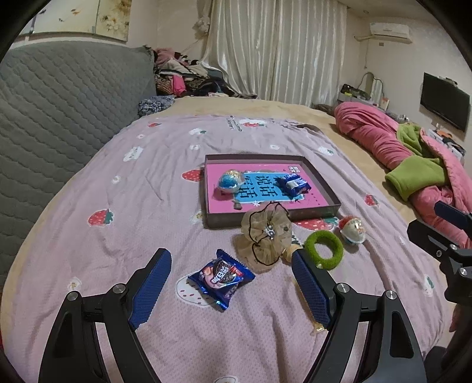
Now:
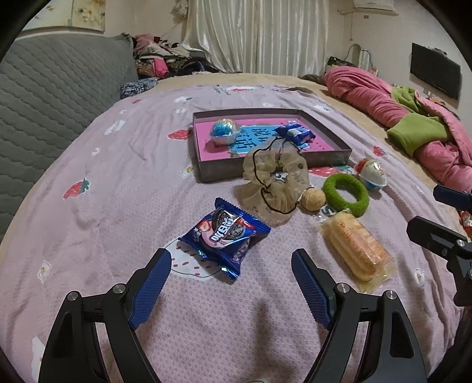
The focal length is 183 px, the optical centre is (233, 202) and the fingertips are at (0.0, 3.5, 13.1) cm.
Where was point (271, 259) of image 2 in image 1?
[252, 297]
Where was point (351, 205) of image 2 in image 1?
[324, 261]
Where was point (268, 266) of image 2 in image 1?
[249, 302]
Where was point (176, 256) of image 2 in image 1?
[185, 288]
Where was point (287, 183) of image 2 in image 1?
[273, 241]
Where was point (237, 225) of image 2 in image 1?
[230, 272]
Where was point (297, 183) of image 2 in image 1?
[281, 242]
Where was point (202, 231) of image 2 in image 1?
[205, 274]
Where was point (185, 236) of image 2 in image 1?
[193, 275]
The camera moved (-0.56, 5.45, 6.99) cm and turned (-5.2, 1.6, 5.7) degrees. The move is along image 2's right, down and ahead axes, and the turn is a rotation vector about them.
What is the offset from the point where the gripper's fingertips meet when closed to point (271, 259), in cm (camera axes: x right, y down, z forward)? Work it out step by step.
Match in image 1: (252, 297)
Lens distortion: too large to triangulate
Depth by eye ≈ 17.6 cm
Right of the camera ≈ 3.9 cm
Down from the camera ≈ 5.8 cm
From the fingertips = (right, down, depth) − fingertips = (3.9, 5.8, 17.6) − (0.0, 3.5, 13.1) = (3.9, 2.3, 4.5) cm
Would the fingertips close on that exact spot? no
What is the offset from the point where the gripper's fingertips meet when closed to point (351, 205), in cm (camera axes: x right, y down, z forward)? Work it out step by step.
Match in image 1: (324, 261)
Lens distortion: too large to triangulate
Depth by eye ≈ 20.6 cm
Right of the camera ≈ 15.8 cm
Down from the camera ≈ 0.4 cm
From the fingertips = (right, down, depth) − fingertips = (15.8, 0.4, 20.6) − (0.0, 3.5, 13.1) = (15.8, -3.1, 7.5) cm
Would the fingertips close on that exact spot? no
